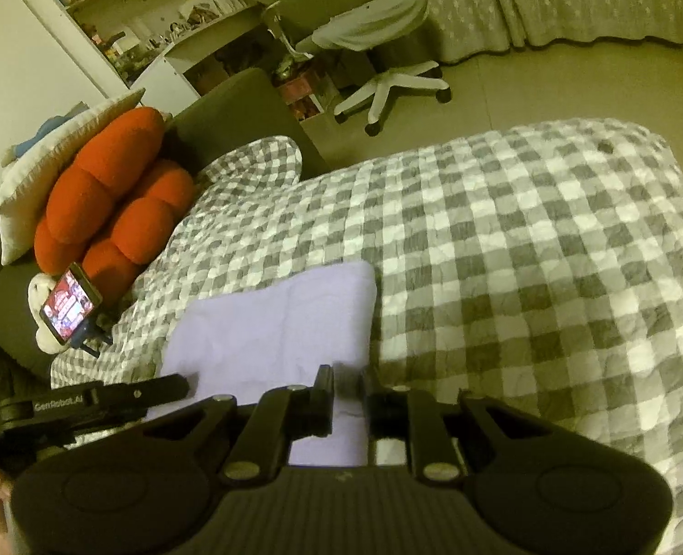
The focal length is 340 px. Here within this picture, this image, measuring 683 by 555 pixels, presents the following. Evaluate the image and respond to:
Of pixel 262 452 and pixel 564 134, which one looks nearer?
pixel 262 452

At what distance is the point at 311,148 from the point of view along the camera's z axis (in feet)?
2.411

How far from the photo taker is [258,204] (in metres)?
0.418

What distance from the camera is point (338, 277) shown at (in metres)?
0.202

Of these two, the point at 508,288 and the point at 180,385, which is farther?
the point at 180,385

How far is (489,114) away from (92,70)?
1.523 metres

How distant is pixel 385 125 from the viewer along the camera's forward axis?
4.159 ft

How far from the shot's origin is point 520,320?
163 mm

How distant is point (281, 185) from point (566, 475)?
1.826 ft

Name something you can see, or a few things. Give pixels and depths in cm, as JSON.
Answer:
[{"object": "checked bed", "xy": [522, 262], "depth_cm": 18.3}]

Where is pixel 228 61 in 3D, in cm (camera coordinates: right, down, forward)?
(-56.7, -110.1, 140.4)

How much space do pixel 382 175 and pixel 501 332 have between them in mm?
205

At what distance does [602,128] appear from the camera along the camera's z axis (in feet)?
0.694

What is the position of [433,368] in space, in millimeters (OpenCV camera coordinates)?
(50, 49, 174)

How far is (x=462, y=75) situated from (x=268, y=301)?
60.22 inches

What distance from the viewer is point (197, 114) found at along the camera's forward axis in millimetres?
549

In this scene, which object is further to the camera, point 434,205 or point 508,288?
point 434,205

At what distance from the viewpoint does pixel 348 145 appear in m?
1.307
